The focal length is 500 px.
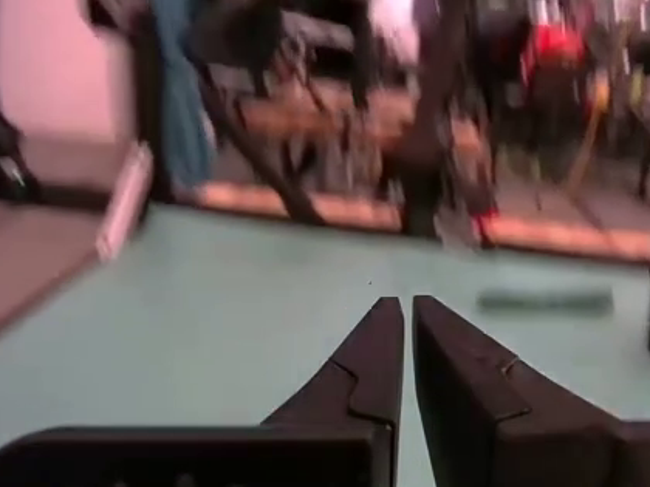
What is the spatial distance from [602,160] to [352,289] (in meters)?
4.037

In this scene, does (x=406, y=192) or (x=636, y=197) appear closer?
(x=406, y=192)

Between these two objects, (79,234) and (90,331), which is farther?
(79,234)

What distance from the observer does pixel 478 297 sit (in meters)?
0.549

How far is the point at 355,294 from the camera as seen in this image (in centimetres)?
54.5

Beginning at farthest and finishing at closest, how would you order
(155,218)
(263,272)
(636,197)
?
1. (636,197)
2. (155,218)
3. (263,272)

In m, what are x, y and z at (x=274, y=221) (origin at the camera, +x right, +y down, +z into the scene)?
(-0.069, -0.031, 0.715)

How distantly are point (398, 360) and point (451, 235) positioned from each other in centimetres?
61.9

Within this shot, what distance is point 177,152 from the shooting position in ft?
2.225

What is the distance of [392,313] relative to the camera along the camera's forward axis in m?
0.094

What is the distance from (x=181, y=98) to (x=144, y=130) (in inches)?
2.69

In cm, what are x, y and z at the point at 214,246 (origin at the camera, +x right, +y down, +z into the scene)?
(-13.4, 0.4, 63.3)

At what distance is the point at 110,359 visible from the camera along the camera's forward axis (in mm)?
428

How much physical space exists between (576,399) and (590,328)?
0.510 meters

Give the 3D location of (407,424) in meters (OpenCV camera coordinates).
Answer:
(0.063, 0.136, 0.373)

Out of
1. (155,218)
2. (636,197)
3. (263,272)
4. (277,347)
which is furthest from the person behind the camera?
(636,197)

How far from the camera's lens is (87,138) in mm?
3885

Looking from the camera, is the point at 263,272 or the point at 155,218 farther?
the point at 155,218

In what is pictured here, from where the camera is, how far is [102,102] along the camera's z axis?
3746mm

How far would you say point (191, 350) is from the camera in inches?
17.43

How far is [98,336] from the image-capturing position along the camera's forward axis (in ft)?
1.497

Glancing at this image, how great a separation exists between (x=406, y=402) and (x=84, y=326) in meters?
0.292

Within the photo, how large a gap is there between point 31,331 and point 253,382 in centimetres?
20.5
